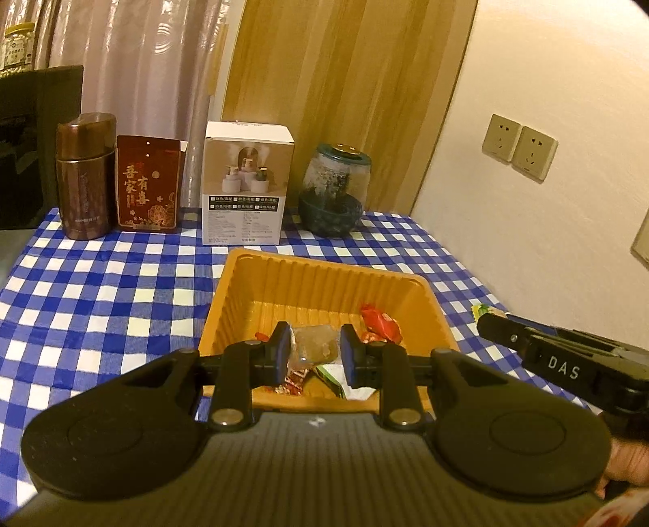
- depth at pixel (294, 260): 15.2 in
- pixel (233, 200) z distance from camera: 17.7 in
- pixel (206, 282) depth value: 16.0 in
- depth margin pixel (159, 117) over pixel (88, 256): 29.5 in
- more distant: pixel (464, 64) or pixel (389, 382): pixel (464, 64)
